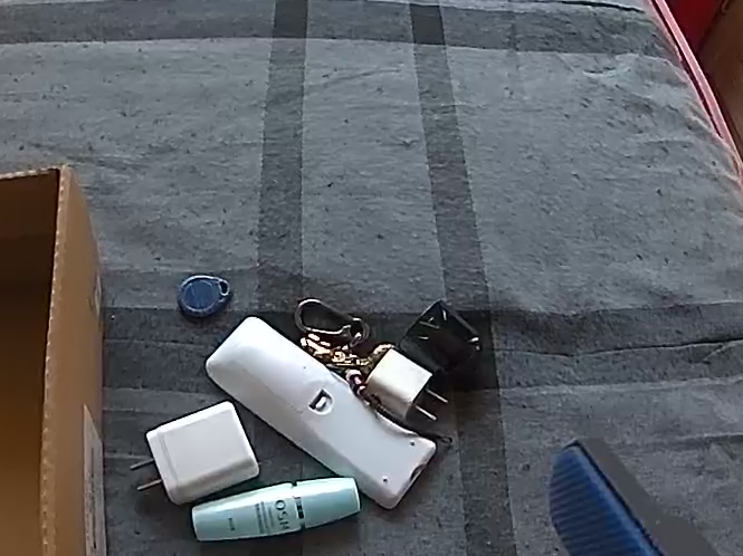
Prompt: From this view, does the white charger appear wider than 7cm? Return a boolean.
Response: False

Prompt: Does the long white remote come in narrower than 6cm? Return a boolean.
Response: True

